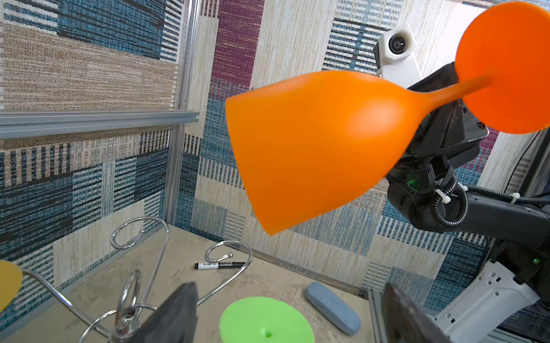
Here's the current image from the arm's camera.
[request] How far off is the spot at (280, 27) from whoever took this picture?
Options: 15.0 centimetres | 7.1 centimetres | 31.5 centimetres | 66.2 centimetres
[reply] 66.2 centimetres
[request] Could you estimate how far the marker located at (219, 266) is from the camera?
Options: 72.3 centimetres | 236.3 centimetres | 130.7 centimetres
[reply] 72.3 centimetres
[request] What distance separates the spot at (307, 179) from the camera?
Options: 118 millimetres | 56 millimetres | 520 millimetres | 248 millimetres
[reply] 118 millimetres
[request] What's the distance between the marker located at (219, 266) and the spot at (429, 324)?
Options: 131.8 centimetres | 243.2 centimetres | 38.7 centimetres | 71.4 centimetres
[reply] 71.4 centimetres
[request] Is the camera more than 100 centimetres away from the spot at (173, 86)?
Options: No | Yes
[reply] No
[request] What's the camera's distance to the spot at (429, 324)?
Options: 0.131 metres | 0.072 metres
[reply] 0.072 metres
